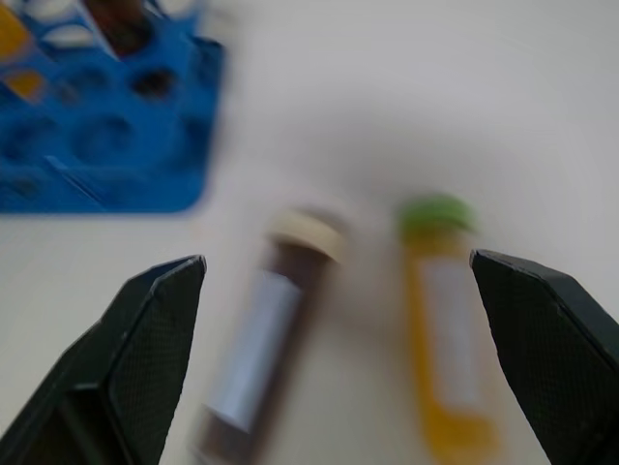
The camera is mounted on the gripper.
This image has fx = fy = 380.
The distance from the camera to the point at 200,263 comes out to ten centimetres.
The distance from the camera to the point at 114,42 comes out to nineteen centimetres.
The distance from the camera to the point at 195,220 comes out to twenty centimetres.
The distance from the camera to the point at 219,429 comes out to sixteen centimetres.
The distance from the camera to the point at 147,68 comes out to twenty centimetres.
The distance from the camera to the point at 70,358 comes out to six centimetres.
